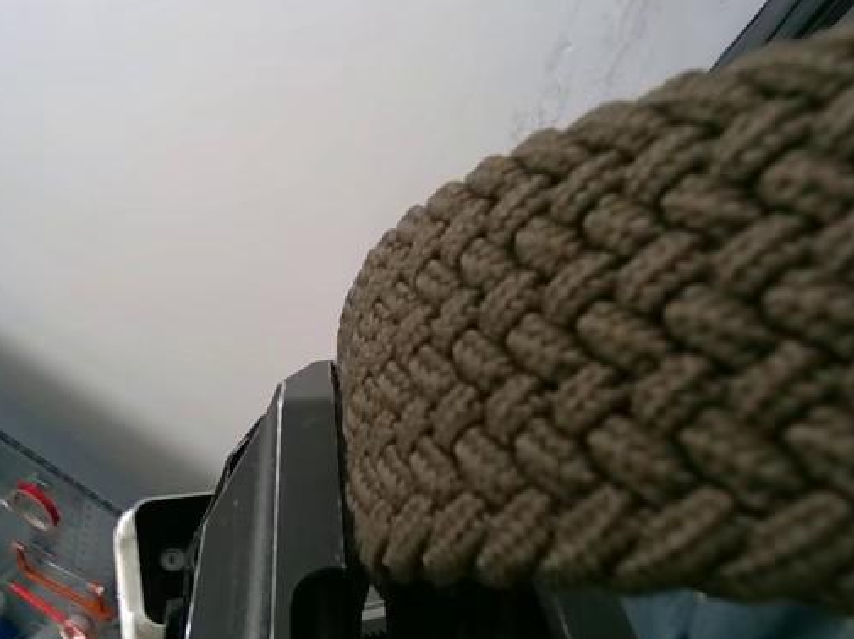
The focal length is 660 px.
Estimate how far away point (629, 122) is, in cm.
5.7
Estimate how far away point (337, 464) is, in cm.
6.9
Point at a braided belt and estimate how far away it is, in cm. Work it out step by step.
Location: (613, 416)
Endpoints: (609, 103), (609, 584)
Apparent size = 584 − 103 = 481 px
Real size ≈ 4.2 cm
Depth = focal length × real size ÷ apparent size = 660 × 4.2 ÷ 481 = 5.8 cm
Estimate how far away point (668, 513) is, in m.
0.049
